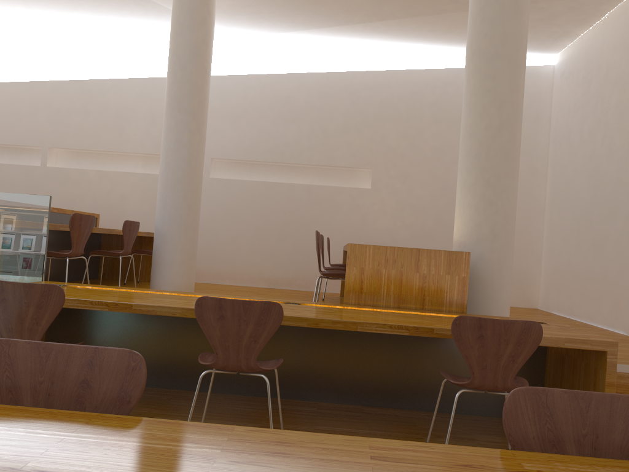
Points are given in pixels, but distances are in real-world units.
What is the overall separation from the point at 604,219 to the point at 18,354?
17.9ft

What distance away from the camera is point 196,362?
3.37 metres

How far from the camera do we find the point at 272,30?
679 centimetres

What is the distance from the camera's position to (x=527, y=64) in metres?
7.12

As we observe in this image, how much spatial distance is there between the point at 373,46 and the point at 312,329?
489 cm

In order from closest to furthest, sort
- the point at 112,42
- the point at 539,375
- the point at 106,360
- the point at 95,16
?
the point at 106,360
the point at 539,375
the point at 95,16
the point at 112,42

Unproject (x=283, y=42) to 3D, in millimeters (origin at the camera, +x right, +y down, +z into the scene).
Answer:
(-409, -2553, 7177)

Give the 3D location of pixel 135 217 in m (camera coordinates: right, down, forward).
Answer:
(-2.36, -0.24, 7.18)

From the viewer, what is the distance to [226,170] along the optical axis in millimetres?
7365

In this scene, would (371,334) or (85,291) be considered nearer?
(85,291)

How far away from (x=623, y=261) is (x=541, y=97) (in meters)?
2.86

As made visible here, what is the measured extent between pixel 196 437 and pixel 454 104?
22.1ft

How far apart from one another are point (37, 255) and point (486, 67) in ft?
10.6

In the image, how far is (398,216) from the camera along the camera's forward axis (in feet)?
23.1

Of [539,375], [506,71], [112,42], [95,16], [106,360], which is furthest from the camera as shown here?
[112,42]

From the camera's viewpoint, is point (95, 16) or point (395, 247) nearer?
point (395, 247)

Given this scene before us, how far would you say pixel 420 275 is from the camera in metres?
3.38

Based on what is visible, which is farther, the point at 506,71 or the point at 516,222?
the point at 516,222

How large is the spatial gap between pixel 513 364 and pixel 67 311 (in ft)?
8.65

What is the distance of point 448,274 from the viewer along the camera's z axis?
133 inches

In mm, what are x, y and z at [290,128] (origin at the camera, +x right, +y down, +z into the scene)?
(-309, -1409, 7121)

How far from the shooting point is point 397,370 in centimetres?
332

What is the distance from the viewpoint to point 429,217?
23.0 feet
